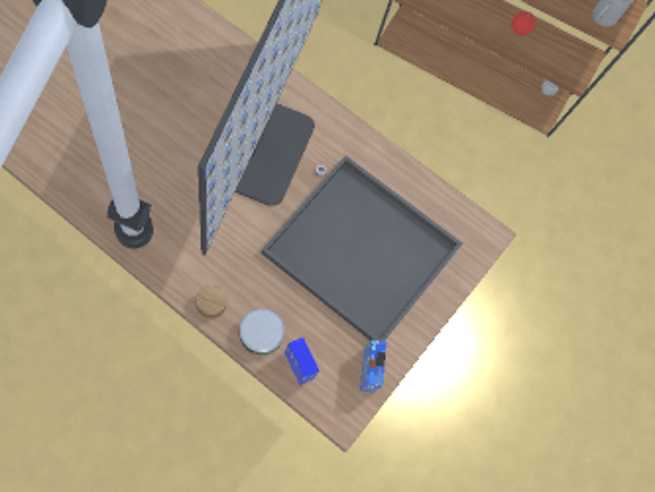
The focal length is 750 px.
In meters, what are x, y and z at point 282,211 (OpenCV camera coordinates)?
(-0.093, -0.069, 1.519)

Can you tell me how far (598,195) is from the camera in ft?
8.905

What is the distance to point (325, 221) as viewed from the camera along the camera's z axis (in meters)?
1.522

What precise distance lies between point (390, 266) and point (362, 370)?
8.74 inches

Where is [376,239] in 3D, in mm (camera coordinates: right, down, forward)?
(96, -13, 1525)

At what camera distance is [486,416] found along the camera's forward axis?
238.5 centimetres

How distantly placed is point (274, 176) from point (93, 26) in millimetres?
735

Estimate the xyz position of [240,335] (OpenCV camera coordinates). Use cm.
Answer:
(-16.2, 16.8, 138.5)

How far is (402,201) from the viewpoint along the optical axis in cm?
153.8

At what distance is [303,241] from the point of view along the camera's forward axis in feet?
4.924

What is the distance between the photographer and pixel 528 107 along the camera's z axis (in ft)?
9.163

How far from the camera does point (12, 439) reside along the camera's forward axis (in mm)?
2137

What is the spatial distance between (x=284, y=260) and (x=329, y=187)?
0.185m

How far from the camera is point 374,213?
1.544 metres

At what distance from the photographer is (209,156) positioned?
1038 millimetres
